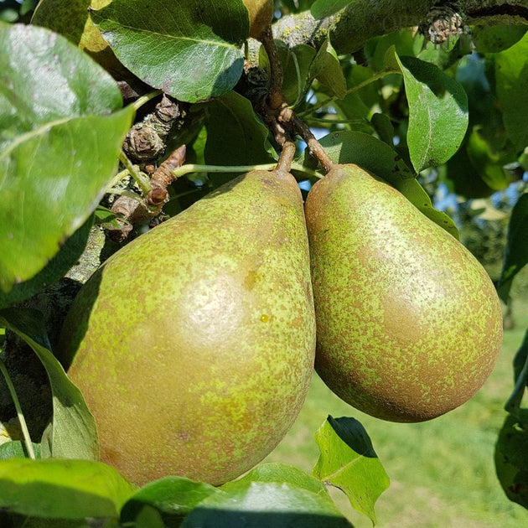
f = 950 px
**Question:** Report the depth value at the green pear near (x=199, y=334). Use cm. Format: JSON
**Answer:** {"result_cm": 27.0}

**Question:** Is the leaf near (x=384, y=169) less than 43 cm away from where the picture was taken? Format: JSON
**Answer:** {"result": true}

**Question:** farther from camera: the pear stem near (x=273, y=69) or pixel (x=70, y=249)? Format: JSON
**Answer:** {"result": "pear stem near (x=273, y=69)"}

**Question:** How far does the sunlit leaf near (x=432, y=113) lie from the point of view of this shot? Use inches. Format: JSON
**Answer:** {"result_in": 13.0}

